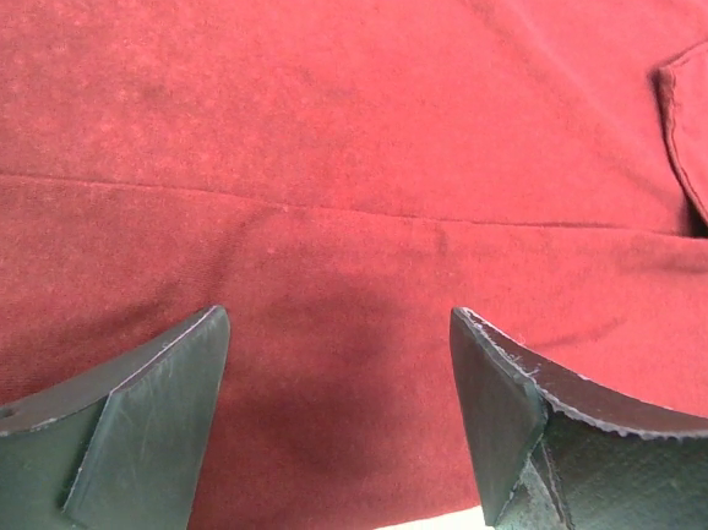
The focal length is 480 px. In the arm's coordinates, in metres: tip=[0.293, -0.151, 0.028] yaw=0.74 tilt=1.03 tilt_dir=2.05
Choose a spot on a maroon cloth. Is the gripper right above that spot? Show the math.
Maroon cloth: at (339, 143)
Spot straight below the gripper: (316, 317)
Error right in the image ≈ 0.007 m
Error up in the image ≈ 0.064 m
Image right, in the arm's axes = (cos(yaw), sin(yaw)) = (cos(0.74), sin(0.74)) = (0.738, 0.674)
Image up, in the arm's axes = (-sin(yaw), cos(yaw)) = (-0.674, 0.738)
Move = error right × image right + error up × image up = 0.007 × (0.738, 0.674) + 0.064 × (-0.674, 0.738) = (-0.038, 0.052) m
Target = tip + move = (0.293, -0.151) + (-0.038, 0.052) = (0.255, -0.099) m
Length of the move = √((-0.038)² + 0.052²) = 0.064 m
Lined up (within 0.02 m)? 0.064 ≥ 0.02, so no
